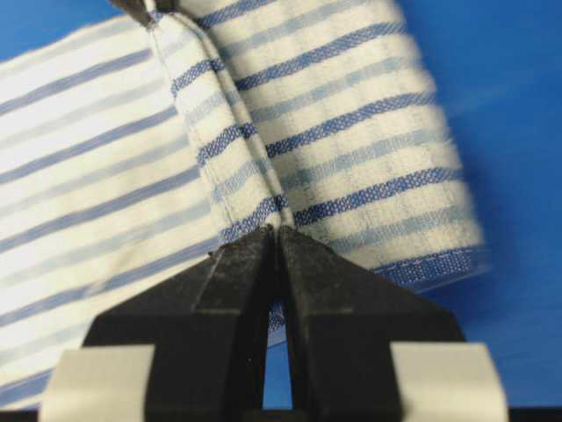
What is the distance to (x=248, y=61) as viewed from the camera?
196 millimetres

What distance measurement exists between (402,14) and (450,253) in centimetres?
8.5

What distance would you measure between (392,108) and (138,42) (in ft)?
0.298

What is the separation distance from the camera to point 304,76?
19.1 cm

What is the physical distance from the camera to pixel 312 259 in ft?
0.386

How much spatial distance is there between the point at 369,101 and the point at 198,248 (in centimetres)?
7.4

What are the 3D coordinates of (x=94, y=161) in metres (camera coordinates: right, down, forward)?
(-0.062, -0.020, 0.194)

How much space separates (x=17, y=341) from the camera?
0.189 m

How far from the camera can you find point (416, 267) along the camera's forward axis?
0.182 m

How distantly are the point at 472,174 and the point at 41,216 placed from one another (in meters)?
0.145

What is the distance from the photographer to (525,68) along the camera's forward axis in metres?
0.191

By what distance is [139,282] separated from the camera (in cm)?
19.0

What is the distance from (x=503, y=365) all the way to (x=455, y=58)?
0.102 metres

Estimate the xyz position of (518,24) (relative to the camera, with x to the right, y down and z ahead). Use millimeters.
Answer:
(82, -66, 194)

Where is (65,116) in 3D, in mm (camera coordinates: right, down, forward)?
(-74, -36, 199)

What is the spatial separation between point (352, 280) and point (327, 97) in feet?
0.327

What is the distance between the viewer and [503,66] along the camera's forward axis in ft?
0.631

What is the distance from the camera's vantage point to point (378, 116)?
0.599ft
